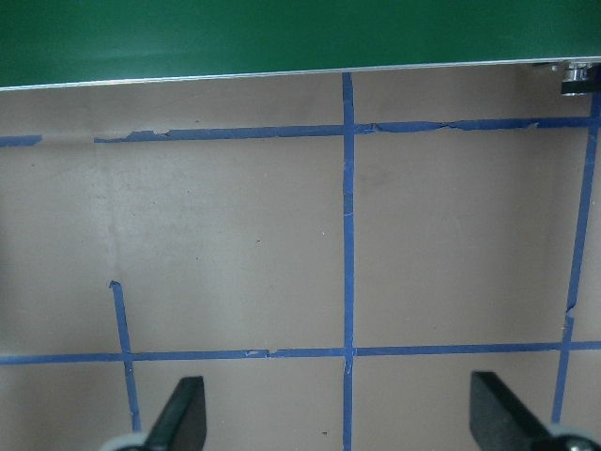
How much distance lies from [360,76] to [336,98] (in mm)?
29

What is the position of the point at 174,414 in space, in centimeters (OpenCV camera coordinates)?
(-3.5, 5.2, 12.0)

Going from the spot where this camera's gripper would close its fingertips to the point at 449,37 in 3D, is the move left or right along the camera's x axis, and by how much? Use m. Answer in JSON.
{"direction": "right", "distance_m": 0.101}

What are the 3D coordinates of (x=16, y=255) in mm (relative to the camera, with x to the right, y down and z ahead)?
(-300, 31, 456)

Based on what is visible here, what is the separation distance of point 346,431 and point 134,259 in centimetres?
30.7

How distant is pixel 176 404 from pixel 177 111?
34.7 cm

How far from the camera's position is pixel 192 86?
0.415m

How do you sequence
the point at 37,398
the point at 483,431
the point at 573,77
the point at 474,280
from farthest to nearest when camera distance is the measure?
the point at 37,398, the point at 474,280, the point at 573,77, the point at 483,431

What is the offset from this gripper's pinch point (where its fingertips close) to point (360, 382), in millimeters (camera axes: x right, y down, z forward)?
(53, 119, 330)

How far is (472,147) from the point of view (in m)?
0.427

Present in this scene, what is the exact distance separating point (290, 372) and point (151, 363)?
0.155 metres

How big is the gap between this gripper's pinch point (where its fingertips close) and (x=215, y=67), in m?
0.269

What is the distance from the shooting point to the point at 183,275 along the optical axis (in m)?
0.461

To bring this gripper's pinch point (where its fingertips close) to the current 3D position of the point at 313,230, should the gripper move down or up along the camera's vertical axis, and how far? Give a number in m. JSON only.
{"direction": "up", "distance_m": 0.052}

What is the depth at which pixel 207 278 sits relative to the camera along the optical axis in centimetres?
46.1

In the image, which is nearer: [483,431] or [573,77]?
[483,431]

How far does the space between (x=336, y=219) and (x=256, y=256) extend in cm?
9.2

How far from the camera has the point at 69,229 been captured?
449 millimetres

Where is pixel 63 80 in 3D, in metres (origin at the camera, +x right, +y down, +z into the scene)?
(-0.190, -0.116, 0.346)

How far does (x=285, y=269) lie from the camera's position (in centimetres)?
45.8

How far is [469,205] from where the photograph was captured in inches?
17.34

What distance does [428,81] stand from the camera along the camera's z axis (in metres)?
0.412

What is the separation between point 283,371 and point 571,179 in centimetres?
36.0

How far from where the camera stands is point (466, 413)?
0.498 meters

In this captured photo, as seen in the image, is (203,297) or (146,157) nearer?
(146,157)

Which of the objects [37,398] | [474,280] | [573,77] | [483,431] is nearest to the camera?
[483,431]
